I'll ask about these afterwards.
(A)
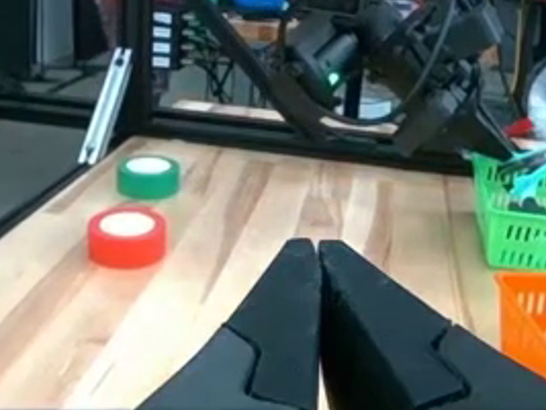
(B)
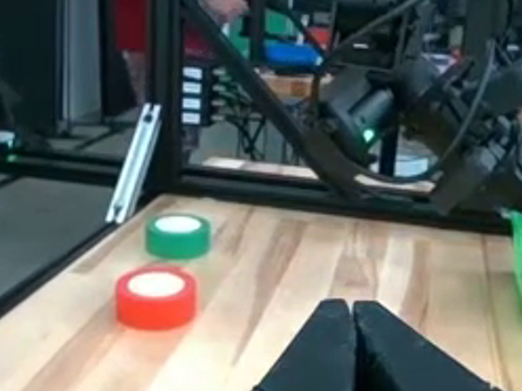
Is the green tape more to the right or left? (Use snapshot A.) left
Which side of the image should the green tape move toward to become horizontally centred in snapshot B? right
